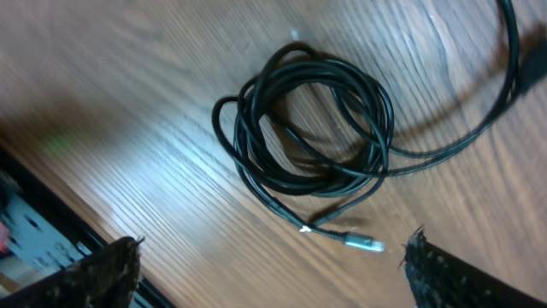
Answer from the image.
camera distance: pixel (62, 220) less than pixel (113, 252)? (Y/N)
Answer:
N.
What's the camera's distance to pixel (57, 281)? Tell me briefly.
Answer:
Depth: 0.062 m.
Which lies at a shorter distance from the camera: pixel (383, 42) or pixel (90, 75)? Answer in a sentence.
Answer:
That would be pixel (383, 42).
dist pixel (383, 42) to pixel (62, 220)? Tell me briefly.
Answer:
approx 0.327 m
How far from the camera would you say pixel (349, 38) is? Tell me briefly.
Answer:
Close to 0.194 m.
Looking at this photo, what's the depth of pixel (425, 51)? Answer in a sentence.
Answer:
The depth is 0.191 m.
